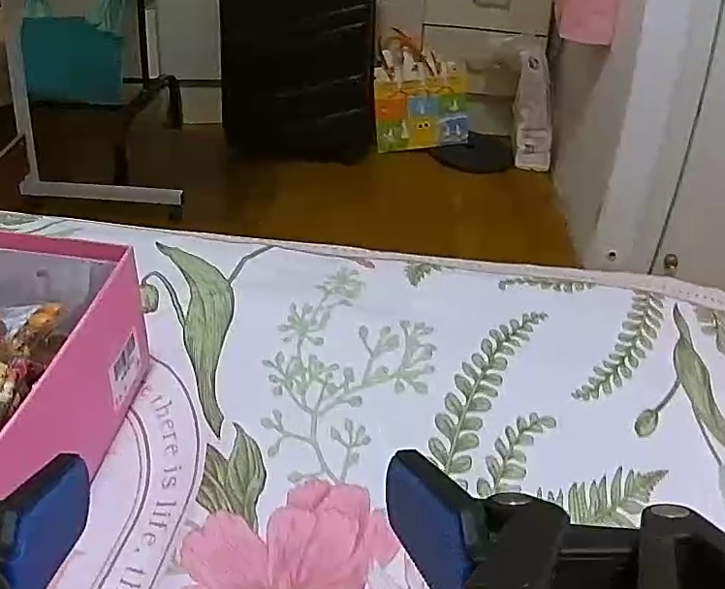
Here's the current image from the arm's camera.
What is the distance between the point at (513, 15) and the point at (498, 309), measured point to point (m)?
Roughly 1.43 meters.
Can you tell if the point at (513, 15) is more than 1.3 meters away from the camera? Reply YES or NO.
YES.
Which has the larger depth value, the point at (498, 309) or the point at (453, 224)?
The point at (453, 224).
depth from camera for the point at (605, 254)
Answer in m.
Roughly 1.47 meters.
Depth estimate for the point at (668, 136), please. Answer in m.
Roughly 1.30 meters.
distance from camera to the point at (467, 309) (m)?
Roughly 0.61 meters.
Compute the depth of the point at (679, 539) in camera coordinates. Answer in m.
Roughly 0.09 meters.
